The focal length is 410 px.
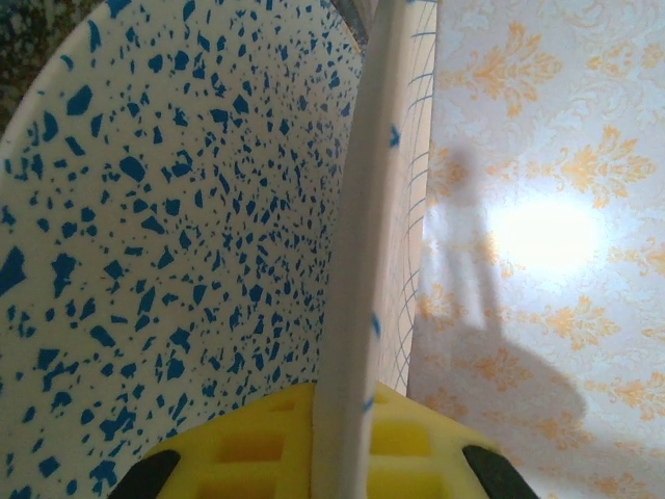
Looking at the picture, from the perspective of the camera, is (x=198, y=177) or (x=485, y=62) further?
(x=485, y=62)

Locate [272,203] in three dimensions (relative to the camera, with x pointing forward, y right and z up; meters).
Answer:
(0.161, -0.021, 0.019)

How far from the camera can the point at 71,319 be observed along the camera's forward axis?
90mm

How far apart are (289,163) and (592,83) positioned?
0.23 meters

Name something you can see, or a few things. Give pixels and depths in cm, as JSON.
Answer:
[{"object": "speckled plate", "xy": [177, 239], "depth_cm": 11.8}]

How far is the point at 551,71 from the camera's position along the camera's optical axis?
273 mm

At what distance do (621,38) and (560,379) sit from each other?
296mm

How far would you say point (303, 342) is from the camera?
190mm

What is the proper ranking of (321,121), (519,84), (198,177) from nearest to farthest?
(198,177), (321,121), (519,84)

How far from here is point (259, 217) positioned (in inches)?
6.05

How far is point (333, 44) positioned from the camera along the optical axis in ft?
0.63

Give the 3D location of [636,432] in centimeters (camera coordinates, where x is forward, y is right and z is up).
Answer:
(38.7, 29.5, -17.4)

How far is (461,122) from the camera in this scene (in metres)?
0.31

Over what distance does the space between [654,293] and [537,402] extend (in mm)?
163

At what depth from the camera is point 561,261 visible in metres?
0.33

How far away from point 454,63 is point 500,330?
244 mm

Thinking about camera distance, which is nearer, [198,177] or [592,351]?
[198,177]

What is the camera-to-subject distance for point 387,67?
0.253 feet
